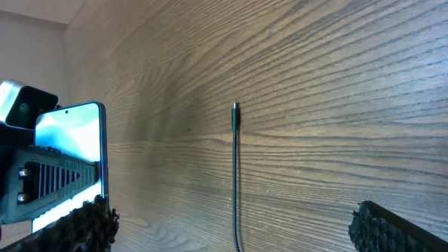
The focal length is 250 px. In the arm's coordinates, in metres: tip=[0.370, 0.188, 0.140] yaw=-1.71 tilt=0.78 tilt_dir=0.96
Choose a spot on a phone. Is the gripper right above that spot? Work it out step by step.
Phone: at (69, 127)
Where the gripper would land: (355, 152)
Error right in the picture: about -0.222 m
Error up in the picture: about 0.014 m
Picture right, in the arm's axes = (cos(yaw), sin(yaw)) = (cos(-1.71), sin(-1.71)) = (-0.139, -0.990)
Picture up, in the arm's axes = (-sin(yaw), cos(yaw)) = (0.990, -0.139)
Move = error right * picture right + error up * picture up = -0.222 * (-0.139, -0.990) + 0.014 * (0.990, -0.139) = (0.045, 0.218) m
New position = tip + move = (0.370, 0.188) + (0.045, 0.218) = (0.415, 0.406) m
Length of the move = sqrt(0.045^2 + 0.218^2) = 0.223 m
Lined up (within 0.02 m)? 0.223 >= 0.02, so no
